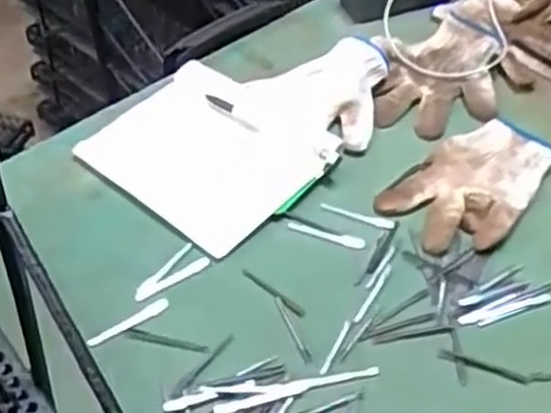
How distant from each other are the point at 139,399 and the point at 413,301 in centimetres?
23.2

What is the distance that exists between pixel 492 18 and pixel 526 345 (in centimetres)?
45.1

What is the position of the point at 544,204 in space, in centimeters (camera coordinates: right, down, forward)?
(24.7, -0.2, 70.9)

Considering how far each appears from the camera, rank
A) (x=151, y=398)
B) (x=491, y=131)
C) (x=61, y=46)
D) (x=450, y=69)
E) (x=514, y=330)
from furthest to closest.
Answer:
(x=61, y=46)
(x=450, y=69)
(x=491, y=131)
(x=514, y=330)
(x=151, y=398)

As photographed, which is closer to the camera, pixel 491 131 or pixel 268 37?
pixel 491 131

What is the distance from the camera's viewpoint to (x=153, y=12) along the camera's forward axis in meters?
1.513

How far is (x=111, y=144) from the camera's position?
2.487 feet

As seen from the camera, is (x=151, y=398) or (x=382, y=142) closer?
(x=151, y=398)

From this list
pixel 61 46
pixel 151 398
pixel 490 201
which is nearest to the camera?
pixel 151 398

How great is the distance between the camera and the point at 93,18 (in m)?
1.434

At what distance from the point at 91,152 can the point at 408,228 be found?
0.313 metres

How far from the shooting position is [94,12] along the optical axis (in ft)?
4.656

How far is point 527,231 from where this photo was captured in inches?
26.83

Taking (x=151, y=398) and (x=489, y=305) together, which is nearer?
(x=151, y=398)

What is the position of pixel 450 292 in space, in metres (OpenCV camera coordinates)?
(0.144, 0.071, 0.637)

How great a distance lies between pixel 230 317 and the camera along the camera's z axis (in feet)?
2.040

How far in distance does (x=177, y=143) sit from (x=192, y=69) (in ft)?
0.355

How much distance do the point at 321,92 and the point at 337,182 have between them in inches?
4.74

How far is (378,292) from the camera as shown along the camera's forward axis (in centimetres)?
63.7

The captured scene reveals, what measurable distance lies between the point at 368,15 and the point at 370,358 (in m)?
0.474

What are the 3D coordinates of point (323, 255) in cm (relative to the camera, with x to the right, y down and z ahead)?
(4.1, 4.3, 67.1)

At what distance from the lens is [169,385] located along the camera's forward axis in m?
0.566

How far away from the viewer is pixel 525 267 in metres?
0.655
